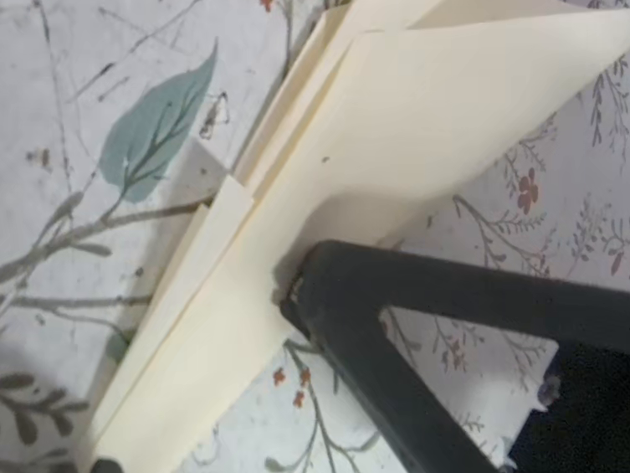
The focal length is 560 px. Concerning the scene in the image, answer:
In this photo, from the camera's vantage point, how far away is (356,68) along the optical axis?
0.14 m

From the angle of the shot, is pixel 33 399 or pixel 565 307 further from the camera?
pixel 565 307

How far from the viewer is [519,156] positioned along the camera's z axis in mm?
215

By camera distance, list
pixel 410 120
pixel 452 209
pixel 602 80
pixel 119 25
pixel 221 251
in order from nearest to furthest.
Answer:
pixel 119 25 < pixel 221 251 < pixel 410 120 < pixel 452 209 < pixel 602 80

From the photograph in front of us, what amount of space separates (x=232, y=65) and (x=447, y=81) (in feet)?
0.21

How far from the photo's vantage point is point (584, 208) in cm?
26.9

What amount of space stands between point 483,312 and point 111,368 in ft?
0.23

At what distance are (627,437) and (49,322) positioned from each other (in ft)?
0.35

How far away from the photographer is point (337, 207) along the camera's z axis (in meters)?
0.14

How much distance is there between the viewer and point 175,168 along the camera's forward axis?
10.1 cm

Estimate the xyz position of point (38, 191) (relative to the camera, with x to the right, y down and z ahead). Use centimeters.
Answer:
(-4.1, -0.6, 7.9)

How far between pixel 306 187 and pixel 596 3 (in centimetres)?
15.9

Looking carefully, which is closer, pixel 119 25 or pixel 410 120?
pixel 119 25

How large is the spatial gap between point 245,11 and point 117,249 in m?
0.05

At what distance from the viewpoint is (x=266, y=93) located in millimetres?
116

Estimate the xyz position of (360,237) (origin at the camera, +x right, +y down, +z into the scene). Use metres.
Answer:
(0.009, 0.000, 0.151)

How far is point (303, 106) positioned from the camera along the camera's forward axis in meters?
0.12

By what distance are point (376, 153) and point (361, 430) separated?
2.78 inches

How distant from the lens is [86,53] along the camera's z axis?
81mm

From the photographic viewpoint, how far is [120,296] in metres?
0.10

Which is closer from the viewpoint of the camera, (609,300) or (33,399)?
(33,399)

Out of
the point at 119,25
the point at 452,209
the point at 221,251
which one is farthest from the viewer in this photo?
the point at 452,209

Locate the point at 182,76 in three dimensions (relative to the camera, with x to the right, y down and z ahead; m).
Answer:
(-0.022, -0.026, 0.098)
